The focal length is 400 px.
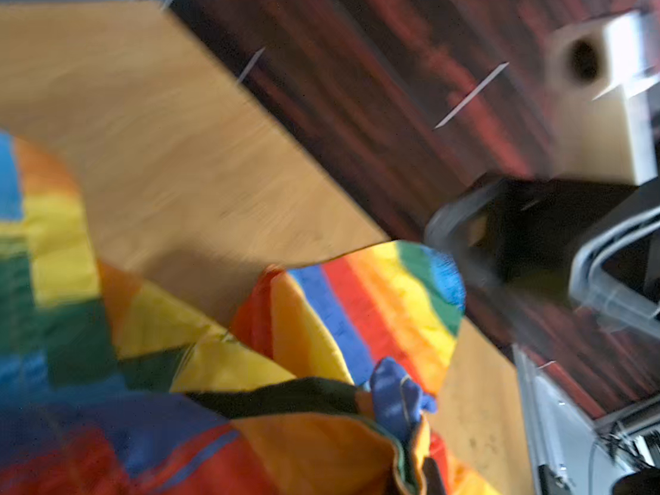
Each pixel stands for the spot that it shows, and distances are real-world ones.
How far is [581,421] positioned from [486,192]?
0.705m

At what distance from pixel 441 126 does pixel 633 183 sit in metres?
0.368

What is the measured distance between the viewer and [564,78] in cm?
18.9

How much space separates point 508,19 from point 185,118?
0.381m

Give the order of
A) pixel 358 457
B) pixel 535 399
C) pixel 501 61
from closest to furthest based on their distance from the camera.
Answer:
1. pixel 358 457
2. pixel 501 61
3. pixel 535 399

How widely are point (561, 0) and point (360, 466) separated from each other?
52.5 cm

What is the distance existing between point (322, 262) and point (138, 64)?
260 mm

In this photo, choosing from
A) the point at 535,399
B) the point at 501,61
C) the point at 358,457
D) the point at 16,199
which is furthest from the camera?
the point at 535,399

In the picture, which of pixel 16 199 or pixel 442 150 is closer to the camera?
pixel 16 199

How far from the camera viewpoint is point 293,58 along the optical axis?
1.760 ft

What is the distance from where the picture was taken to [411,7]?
0.470 meters

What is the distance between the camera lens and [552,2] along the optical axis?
427 mm

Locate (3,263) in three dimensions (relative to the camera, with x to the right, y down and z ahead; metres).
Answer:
(-0.145, 0.007, 0.212)

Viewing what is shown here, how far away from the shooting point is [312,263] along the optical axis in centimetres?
44.9

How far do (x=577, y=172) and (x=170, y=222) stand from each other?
305mm

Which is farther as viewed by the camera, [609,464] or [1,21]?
[609,464]

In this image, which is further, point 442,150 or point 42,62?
point 442,150

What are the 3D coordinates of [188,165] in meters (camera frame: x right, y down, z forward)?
(-0.128, -0.072, 0.405)

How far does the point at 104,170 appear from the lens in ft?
1.123

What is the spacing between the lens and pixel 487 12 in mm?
450

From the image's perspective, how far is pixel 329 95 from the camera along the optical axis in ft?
1.794

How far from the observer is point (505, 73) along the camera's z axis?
0.476 metres

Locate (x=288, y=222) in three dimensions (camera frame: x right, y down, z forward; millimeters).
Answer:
(-42, -26, 458)
